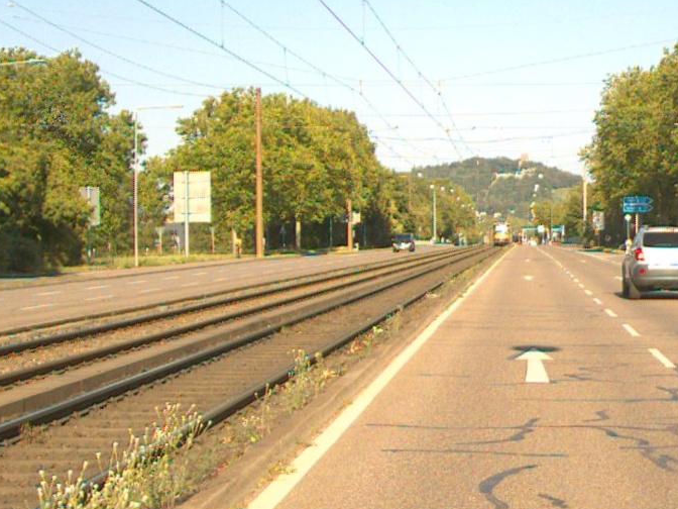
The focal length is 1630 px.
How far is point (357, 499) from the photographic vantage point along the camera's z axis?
9.44 meters

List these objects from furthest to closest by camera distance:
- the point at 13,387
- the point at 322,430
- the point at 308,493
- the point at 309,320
the point at 309,320, the point at 13,387, the point at 322,430, the point at 308,493

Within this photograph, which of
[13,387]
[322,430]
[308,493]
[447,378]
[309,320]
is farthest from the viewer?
[309,320]

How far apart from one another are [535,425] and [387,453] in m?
2.17

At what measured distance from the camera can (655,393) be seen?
15275 mm

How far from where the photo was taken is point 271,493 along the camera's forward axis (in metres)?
9.63

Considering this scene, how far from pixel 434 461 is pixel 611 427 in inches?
92.2

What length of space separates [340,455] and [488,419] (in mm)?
2577

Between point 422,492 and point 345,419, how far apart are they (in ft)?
12.4

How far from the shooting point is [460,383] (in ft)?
53.9

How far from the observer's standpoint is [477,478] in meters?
10.2

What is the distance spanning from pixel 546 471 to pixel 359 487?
133 cm

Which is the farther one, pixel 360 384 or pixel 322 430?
pixel 360 384

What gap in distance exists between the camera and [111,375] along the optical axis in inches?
748

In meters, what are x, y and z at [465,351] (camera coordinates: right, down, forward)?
(1.60, 1.18, 20.65)

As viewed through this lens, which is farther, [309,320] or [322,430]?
[309,320]

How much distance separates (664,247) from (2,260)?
3702 centimetres

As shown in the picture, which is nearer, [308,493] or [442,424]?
[308,493]

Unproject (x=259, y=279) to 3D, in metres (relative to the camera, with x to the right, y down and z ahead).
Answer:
(-2.37, 0.71, 50.48)

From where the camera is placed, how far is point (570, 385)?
16.2 m

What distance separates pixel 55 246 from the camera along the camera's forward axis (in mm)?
81871

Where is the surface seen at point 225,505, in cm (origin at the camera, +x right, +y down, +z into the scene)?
(-60, 128, 890)

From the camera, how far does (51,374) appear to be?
19886 mm
